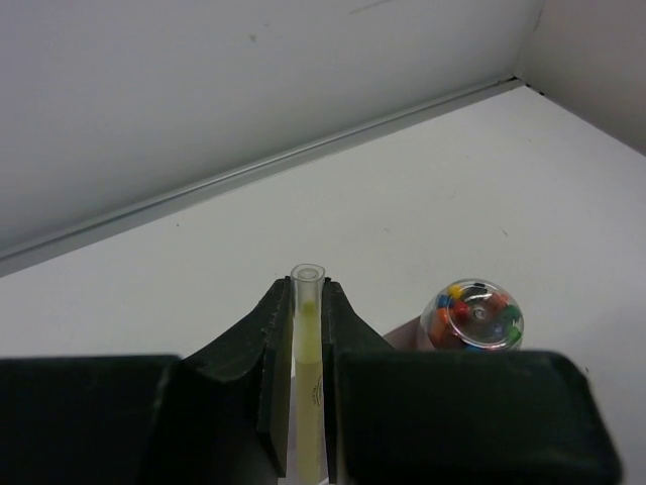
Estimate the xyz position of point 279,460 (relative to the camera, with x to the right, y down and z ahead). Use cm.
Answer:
(-1.2, 5.4, 9.7)

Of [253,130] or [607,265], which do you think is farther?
[253,130]

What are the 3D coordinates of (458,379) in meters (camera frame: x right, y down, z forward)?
(0.011, 0.011, 0.033)

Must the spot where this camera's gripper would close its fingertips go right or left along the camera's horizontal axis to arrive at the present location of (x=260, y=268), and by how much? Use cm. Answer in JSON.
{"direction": "left", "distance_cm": 6.2}

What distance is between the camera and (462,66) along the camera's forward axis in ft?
2.111

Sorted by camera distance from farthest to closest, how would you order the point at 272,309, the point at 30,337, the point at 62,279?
the point at 62,279 > the point at 30,337 > the point at 272,309

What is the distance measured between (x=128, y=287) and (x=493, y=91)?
62.6cm

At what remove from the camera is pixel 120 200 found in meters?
0.489

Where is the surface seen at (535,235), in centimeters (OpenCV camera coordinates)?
(23.6, -0.8, 44.4)

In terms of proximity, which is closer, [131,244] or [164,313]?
[164,313]

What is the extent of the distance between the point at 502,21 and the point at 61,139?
0.645 metres

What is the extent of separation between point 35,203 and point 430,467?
534mm

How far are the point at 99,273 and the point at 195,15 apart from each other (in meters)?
0.280

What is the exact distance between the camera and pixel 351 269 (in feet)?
1.350

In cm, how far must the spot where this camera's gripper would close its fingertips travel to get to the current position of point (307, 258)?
27.2

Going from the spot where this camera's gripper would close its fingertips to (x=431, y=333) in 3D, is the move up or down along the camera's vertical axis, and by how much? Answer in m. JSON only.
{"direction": "down", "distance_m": 0.028}

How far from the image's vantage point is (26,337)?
357 millimetres

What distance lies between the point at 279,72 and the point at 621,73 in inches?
19.98

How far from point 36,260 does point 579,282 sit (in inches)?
22.47

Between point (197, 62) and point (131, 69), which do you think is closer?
point (131, 69)

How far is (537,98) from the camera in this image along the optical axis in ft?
2.067

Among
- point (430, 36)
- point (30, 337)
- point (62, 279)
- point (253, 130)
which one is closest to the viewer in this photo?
point (30, 337)

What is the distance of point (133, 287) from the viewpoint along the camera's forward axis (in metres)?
0.394

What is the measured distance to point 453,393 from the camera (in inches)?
1.26

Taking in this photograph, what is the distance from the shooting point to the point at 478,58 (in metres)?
0.650

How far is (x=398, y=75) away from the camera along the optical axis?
58.7 cm

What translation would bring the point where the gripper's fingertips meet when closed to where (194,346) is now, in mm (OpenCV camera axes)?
(-113, 74, 206)
